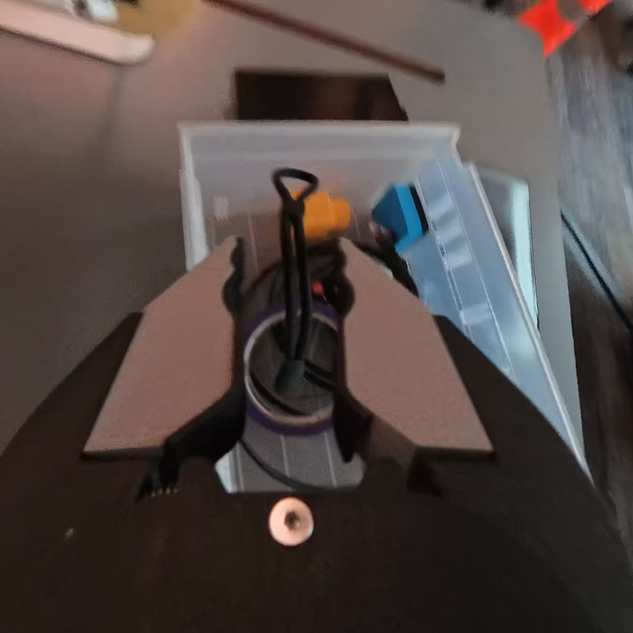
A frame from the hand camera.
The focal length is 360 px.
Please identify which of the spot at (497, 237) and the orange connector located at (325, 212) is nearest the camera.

The spot at (497, 237).

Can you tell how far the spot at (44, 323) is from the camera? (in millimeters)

258 mm.

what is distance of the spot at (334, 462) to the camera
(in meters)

0.297 m.

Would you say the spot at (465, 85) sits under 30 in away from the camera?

Yep.

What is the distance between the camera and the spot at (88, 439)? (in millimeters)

64 mm.

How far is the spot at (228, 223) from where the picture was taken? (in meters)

0.312 m.

